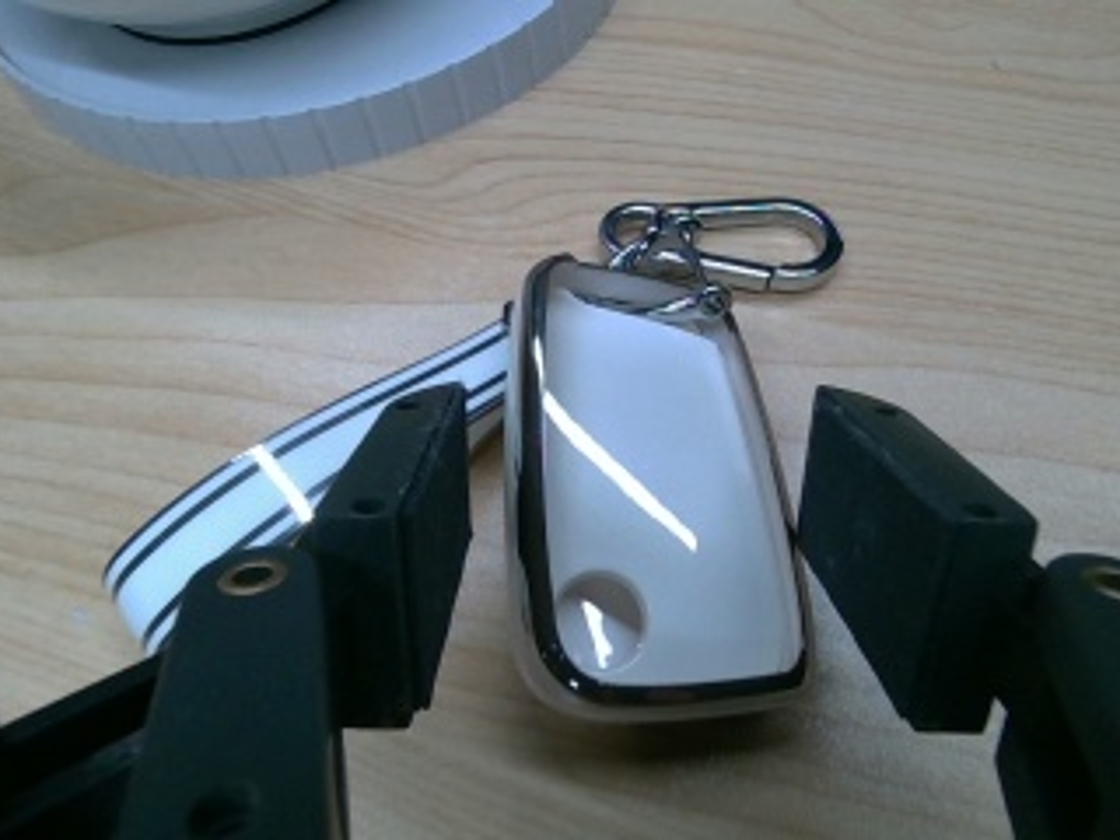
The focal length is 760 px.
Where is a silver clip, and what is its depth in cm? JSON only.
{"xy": [663, 253], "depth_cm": 14.2}
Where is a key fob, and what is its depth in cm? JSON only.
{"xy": [656, 572], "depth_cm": 10.0}
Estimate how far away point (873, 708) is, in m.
0.11
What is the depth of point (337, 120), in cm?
15.9
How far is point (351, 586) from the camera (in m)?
0.07
